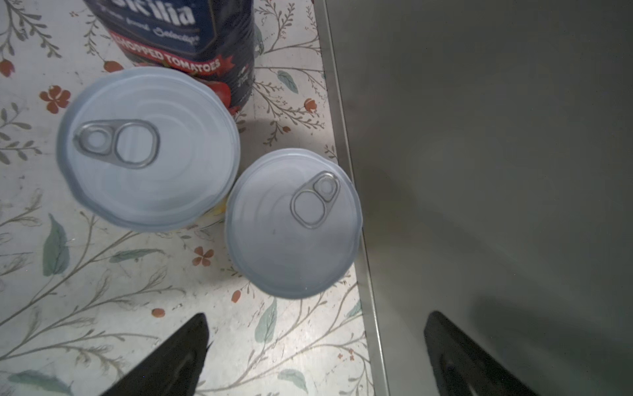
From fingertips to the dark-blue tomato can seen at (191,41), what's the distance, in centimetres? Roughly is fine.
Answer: 13cm
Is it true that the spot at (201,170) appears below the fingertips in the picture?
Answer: no
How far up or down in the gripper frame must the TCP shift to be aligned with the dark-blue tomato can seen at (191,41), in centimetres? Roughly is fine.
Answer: 10cm up
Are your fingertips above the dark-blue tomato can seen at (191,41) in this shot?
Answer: no
